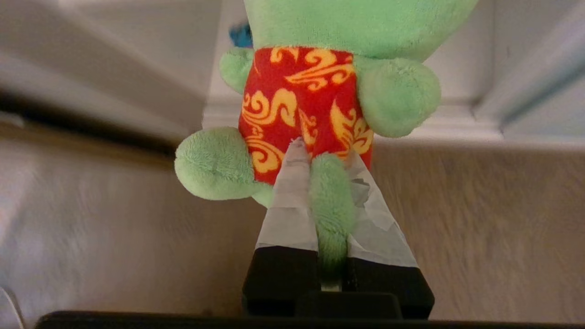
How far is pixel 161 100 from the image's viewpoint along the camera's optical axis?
75.3cm

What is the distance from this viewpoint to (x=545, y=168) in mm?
736

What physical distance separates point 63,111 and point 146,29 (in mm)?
265

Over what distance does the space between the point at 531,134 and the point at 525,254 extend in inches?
12.72

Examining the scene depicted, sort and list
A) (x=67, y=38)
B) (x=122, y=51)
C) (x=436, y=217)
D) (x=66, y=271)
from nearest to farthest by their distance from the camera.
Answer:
(x=67, y=38) → (x=122, y=51) → (x=436, y=217) → (x=66, y=271)

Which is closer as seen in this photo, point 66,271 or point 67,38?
point 67,38

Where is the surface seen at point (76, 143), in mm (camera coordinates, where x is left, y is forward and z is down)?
(496, 661, -52)

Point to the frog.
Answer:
[302, 91]

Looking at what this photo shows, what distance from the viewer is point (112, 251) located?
102.7 cm

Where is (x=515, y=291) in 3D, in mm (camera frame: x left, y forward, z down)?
(-544, 717, 309)

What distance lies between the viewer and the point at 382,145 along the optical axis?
846 millimetres

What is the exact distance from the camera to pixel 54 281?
107.8 centimetres

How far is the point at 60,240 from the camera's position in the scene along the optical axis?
3.602 feet

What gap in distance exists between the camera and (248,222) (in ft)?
3.000

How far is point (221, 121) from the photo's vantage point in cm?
90.6

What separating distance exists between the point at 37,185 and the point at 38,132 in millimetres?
785

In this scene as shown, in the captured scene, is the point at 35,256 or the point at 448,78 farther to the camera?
the point at 35,256

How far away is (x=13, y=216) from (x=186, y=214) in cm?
80.6
